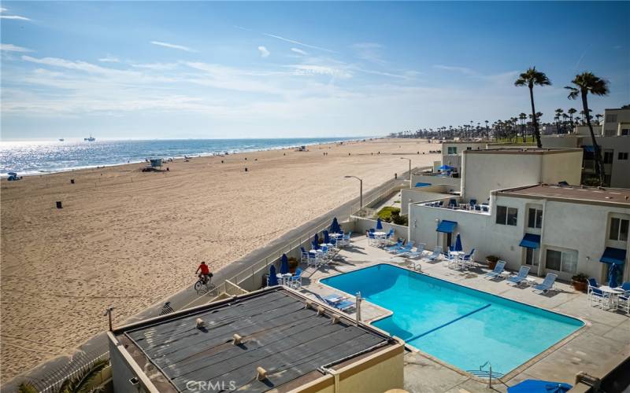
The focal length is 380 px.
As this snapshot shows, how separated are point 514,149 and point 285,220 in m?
21.3

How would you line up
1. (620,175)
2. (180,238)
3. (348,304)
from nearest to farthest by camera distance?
(348,304)
(180,238)
(620,175)

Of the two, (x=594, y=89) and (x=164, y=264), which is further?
(x=594, y=89)

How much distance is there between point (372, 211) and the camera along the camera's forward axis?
35.0 meters

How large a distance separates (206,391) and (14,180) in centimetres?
8873

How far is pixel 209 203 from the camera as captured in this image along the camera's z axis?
46.3 meters

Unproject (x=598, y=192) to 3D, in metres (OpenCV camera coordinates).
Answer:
(17.07, -0.26, 22.72)

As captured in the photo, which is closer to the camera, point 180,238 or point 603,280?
point 603,280

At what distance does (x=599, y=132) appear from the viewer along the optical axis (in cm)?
5891

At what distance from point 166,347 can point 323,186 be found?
47853 mm

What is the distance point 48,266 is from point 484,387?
27.3m

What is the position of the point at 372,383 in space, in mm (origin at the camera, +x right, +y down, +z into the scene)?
(1252, 4100, 8258)

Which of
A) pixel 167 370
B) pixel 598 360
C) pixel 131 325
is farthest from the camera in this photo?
pixel 598 360

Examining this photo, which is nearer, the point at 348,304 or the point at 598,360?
the point at 598,360

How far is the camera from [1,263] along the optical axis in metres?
26.6

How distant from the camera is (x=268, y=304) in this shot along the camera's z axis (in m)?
11.6

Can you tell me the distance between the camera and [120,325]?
17.7 m

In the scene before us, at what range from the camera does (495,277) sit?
2122cm

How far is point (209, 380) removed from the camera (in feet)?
25.7

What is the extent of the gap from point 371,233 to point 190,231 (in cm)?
1619

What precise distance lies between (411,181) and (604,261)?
22525 mm

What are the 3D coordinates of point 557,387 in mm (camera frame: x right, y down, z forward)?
(5537, 4352, 8586)

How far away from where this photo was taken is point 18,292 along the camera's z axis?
21.7 metres
